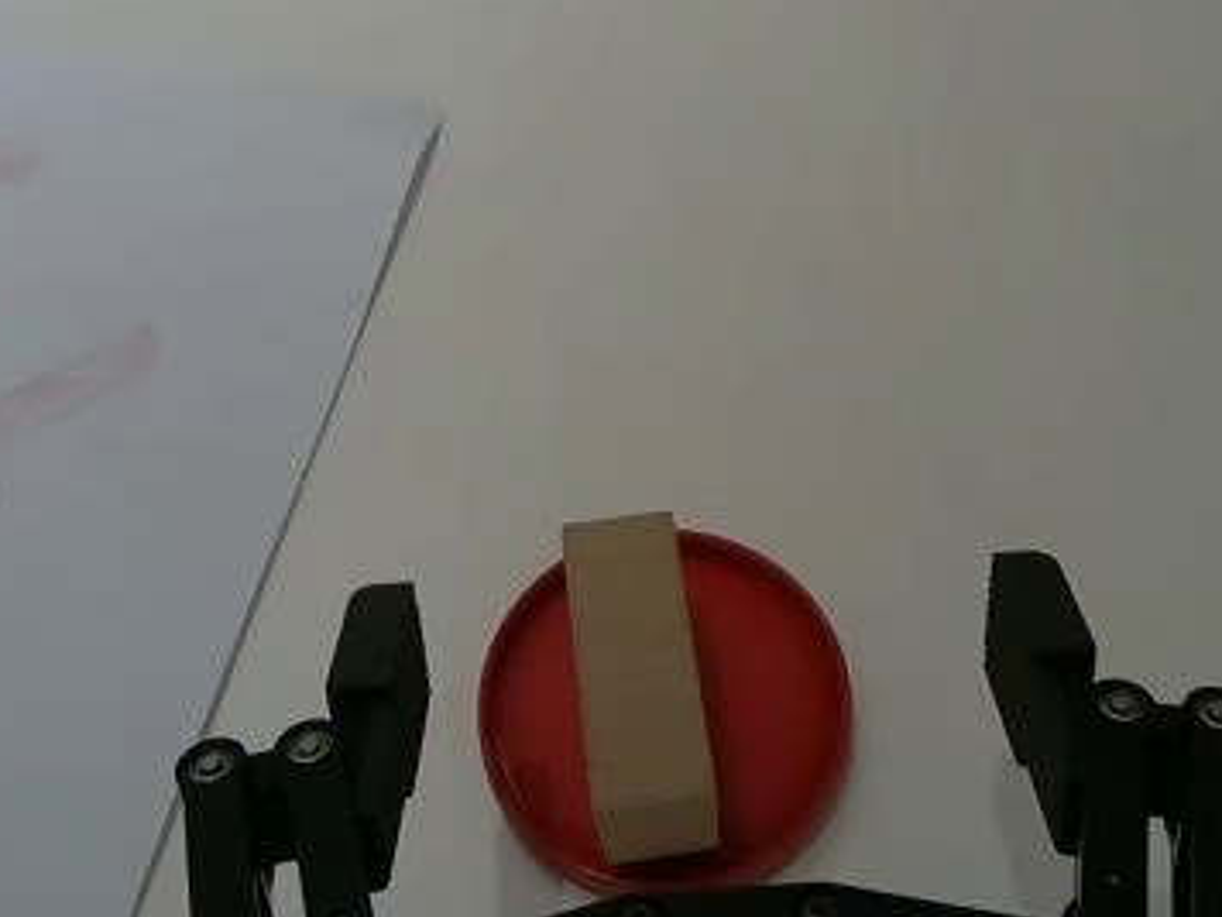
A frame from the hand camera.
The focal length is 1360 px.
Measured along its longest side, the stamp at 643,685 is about 5.0 cm.
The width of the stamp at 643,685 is 1.7 cm.
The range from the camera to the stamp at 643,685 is 20.1 cm.
